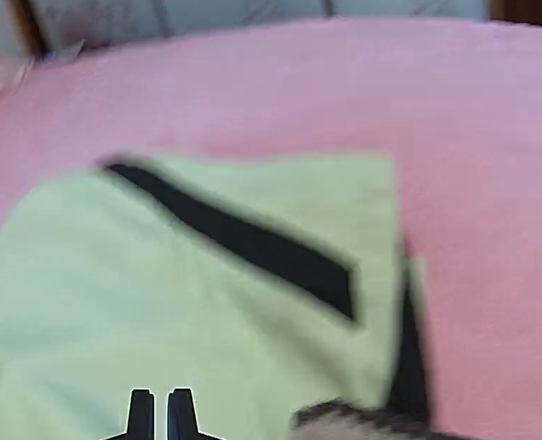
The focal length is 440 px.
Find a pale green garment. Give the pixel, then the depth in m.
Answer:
(96, 309), 0.199 m

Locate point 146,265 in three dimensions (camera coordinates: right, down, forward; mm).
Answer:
(-65, 24, 223)

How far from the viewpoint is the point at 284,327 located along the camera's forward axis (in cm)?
17.0

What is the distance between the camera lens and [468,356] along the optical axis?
0.210 metres

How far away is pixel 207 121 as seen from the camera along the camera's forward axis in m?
0.550

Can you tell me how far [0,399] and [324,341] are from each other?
0.139 metres

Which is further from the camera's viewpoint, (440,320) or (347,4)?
(347,4)

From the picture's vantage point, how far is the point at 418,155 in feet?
1.311

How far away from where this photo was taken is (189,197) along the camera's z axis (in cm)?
26.3

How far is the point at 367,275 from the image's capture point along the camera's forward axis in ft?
0.586

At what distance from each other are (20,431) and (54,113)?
0.750 meters

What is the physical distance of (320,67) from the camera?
0.696 m

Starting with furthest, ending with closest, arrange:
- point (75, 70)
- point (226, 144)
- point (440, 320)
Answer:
point (75, 70)
point (226, 144)
point (440, 320)

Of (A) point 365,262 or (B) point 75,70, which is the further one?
(B) point 75,70

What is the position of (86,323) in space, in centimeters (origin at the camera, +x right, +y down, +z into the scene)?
(-8.8, 4.9, 19.2)

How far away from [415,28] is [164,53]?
616mm

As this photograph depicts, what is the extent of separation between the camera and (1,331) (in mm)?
180

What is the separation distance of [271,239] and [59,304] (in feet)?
0.371
